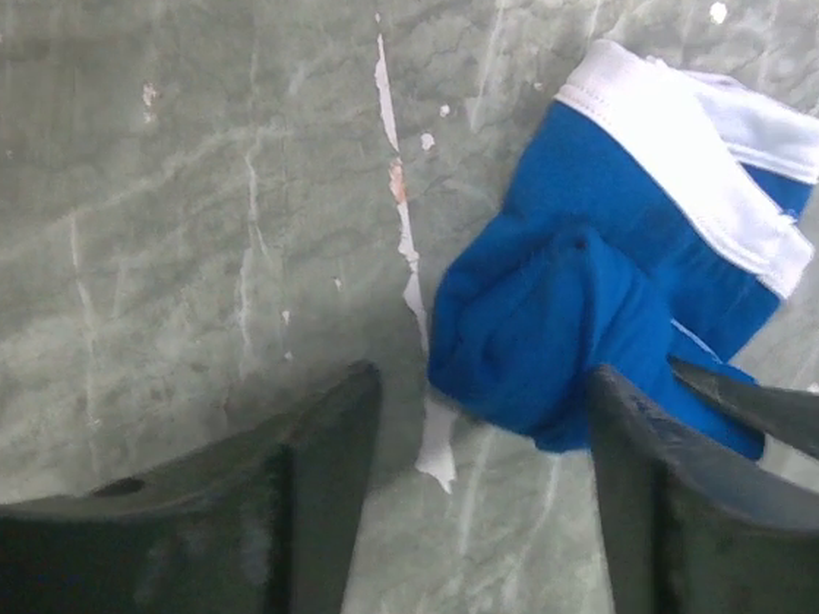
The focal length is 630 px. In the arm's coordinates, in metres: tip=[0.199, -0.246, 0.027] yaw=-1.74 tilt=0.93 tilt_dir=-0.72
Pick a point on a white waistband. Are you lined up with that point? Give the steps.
White waistband: pixel (683, 151)
Going straight down, the gripper lands at: (478, 371)
Offset right in the image ≈ 0.051 m
Offset up in the image ≈ 0.053 m
Image right, in the arm's axes = (cos(yaw), sin(yaw)) = (cos(-1.74), sin(-1.74)) = (-0.168, -0.986)
Image up, in the arm's axes = (-sin(yaw), cos(yaw)) = (0.986, -0.168)
Move = offset right · image right + offset up · image up = 0.051 · (-0.168, -0.986) + 0.053 · (0.986, -0.168) = (0.044, -0.059) m
Goal = tip + move = (0.199, -0.246) + (0.044, -0.059) = (0.243, -0.305) m
Distance to move = √(0.044² + (-0.059)²) = 0.074 m
Lined up (within 0.02 m)? 0.074 ≥ 0.02, so no
